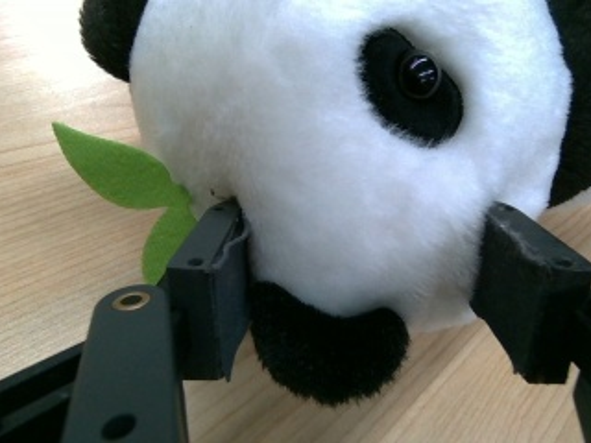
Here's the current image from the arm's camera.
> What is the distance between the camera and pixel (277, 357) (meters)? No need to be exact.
0.08 meters
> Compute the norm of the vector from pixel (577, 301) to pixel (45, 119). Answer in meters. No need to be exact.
0.19 meters
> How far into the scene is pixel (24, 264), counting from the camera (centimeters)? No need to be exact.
13 centimeters
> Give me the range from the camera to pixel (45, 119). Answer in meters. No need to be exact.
0.17 meters
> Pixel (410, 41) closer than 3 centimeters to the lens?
no
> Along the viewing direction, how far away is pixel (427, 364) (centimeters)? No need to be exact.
15 centimeters
